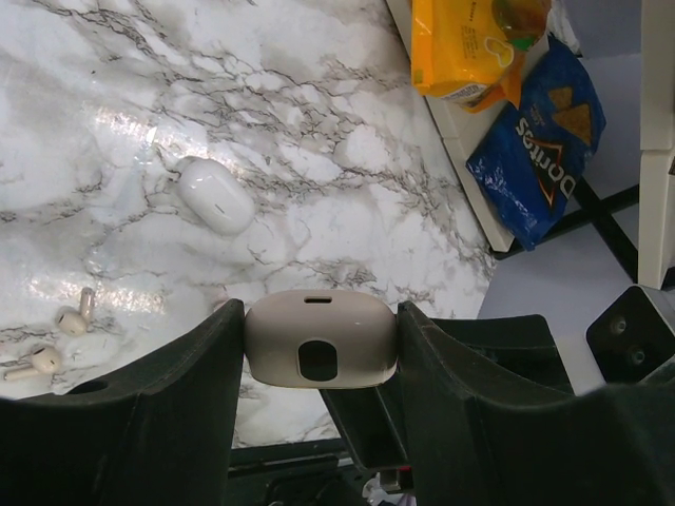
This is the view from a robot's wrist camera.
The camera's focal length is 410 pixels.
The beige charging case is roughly 3.3cm across.
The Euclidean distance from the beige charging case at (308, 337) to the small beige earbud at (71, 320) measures 23.0cm.
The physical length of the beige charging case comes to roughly 4.9cm.
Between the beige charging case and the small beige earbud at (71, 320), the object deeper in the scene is the small beige earbud.
